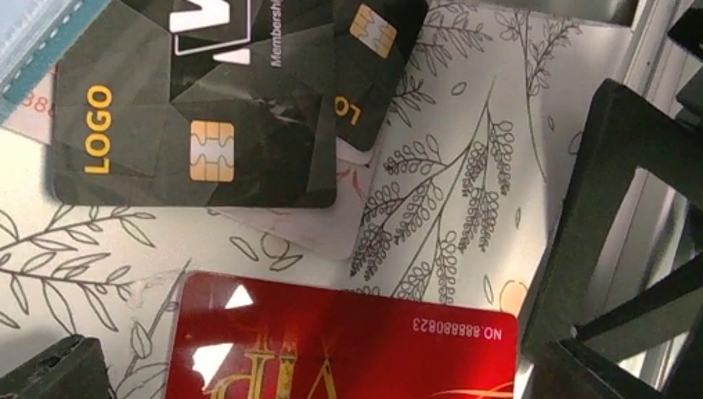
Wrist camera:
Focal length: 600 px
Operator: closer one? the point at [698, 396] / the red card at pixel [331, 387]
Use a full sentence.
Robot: In this photo, of the point at [698, 396] and the red card at pixel [331, 387], the one closer to the camera is the point at [698, 396].
